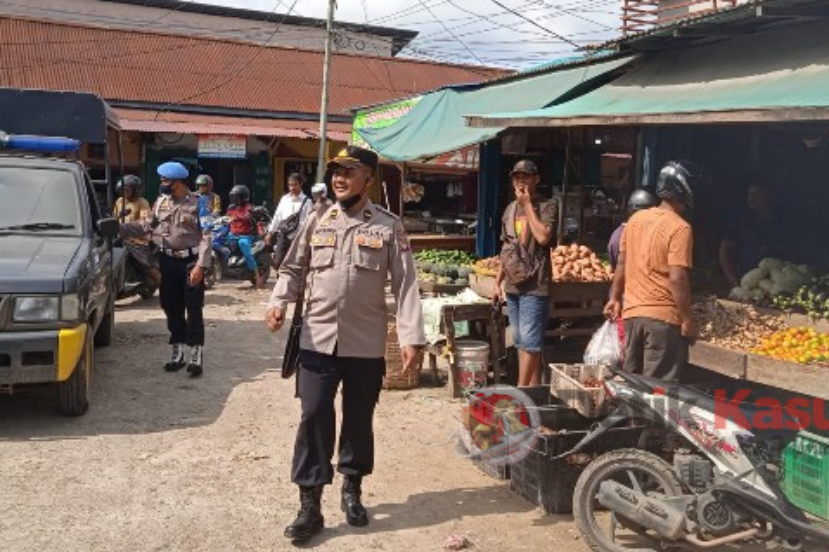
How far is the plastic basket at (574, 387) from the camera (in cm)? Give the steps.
Edges: (549, 390), (605, 390)
Real size ~ 31.3 cm
Size in the image = 605 - 549 = 56 px
Focal length ~ 810 px
Depth = focal length * real size / size in the image = 810 * 31.3 / 56 = 452.7 cm
